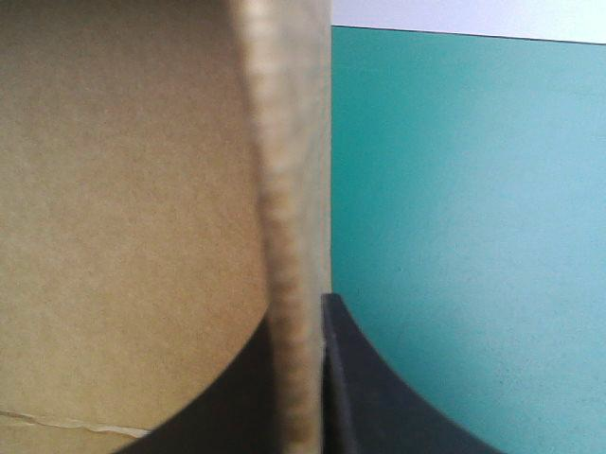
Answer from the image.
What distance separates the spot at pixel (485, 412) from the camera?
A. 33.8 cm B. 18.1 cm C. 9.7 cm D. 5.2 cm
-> A.
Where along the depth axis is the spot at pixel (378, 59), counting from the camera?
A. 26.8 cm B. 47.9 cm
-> B.
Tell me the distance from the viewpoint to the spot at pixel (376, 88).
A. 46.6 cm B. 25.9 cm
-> A.
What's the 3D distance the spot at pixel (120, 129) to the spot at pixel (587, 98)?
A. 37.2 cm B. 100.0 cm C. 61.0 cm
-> A.
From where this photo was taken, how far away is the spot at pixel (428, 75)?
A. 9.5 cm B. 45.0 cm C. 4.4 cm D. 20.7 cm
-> B.
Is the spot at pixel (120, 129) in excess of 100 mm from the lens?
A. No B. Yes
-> B.
